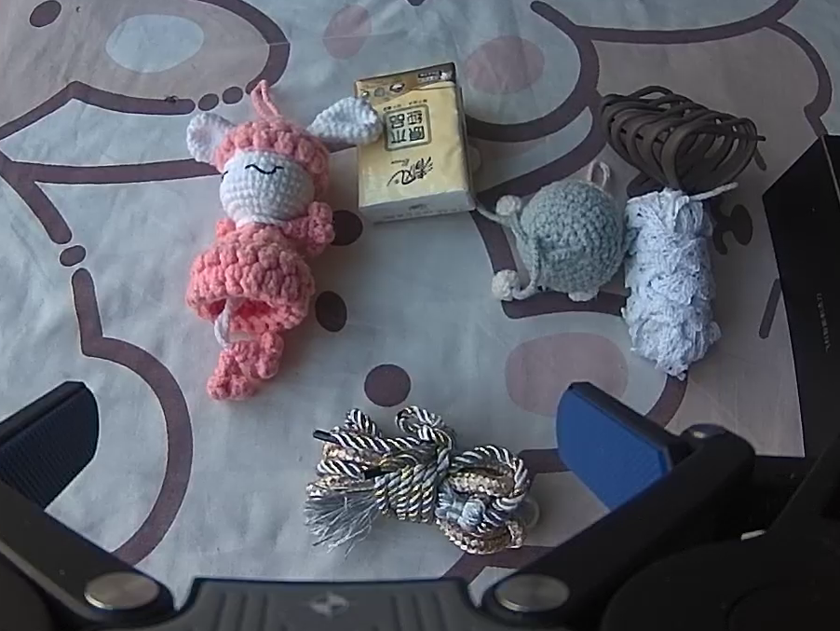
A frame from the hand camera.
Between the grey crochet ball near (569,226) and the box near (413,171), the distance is 3.1 in.
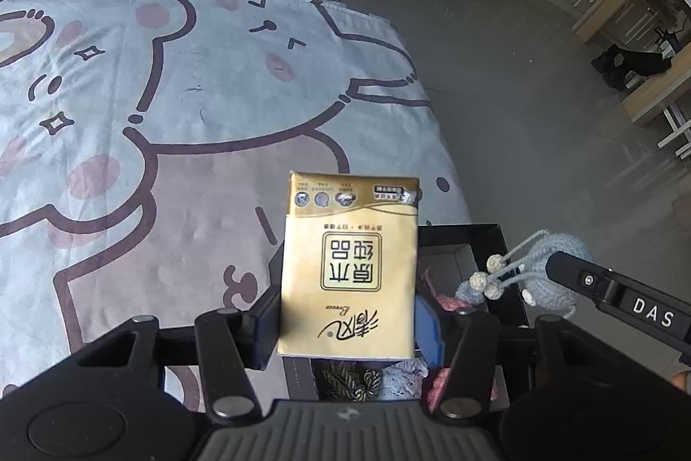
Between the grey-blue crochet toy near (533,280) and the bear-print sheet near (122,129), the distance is 14.0 in.
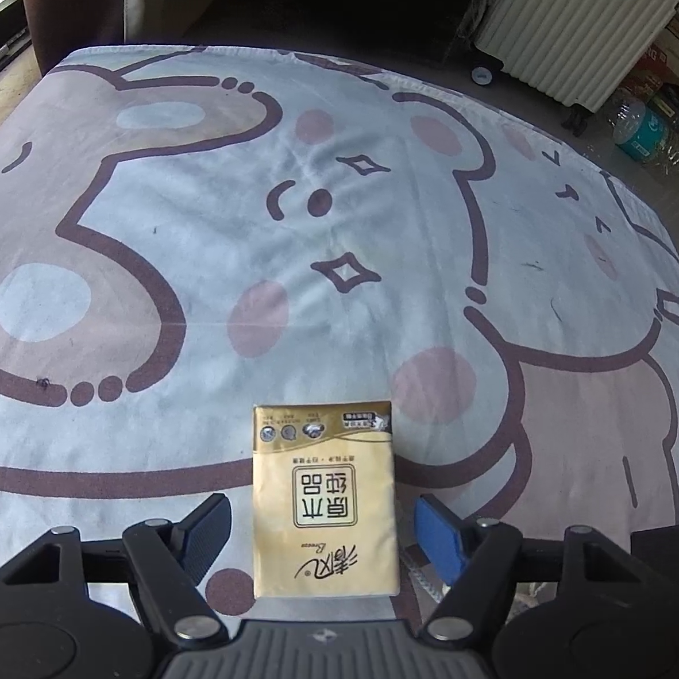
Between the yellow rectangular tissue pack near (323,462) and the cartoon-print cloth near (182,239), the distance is 5.7 in.
